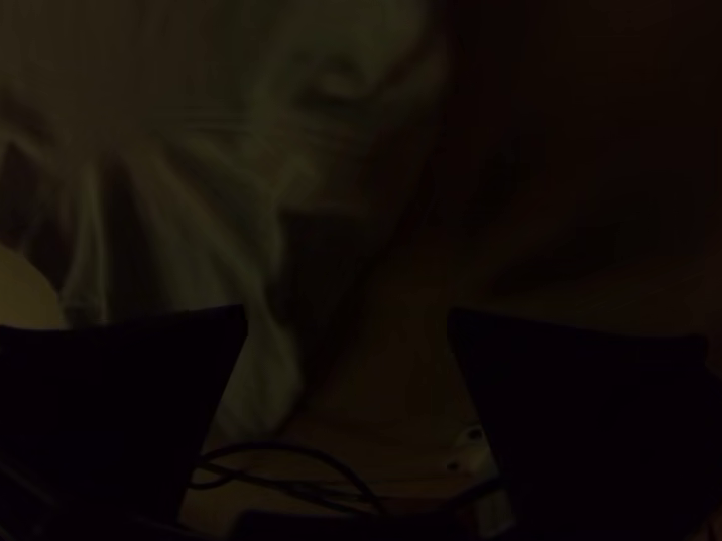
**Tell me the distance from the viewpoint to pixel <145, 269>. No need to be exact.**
13 cm.

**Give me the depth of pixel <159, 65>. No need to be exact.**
9 cm.

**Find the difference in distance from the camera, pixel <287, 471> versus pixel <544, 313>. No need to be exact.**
8 cm.

